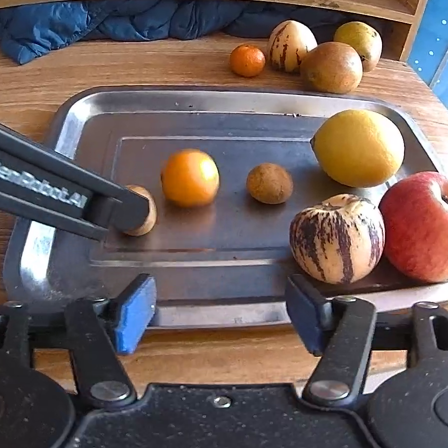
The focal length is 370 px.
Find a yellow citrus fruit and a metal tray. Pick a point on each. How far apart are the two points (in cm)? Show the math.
Yellow citrus fruit: pixel (189, 176), depth ≈ 21.7 cm
Metal tray: pixel (220, 262), depth ≈ 21.0 cm
Gap across the image ≈ 5.2 cm
Depth gap = 21.7 - 21.0 = 0.7 cm
Distance = √(gap across the image² + depth gap²) = √(5.2² + 0.7²) = 5.2 cm
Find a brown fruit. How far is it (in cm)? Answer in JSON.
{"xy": [331, 68], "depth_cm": 30.7}
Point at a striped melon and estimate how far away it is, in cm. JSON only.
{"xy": [336, 239], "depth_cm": 17.2}
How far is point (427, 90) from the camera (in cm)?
38.4
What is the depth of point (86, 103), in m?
0.287
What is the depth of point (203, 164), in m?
0.220
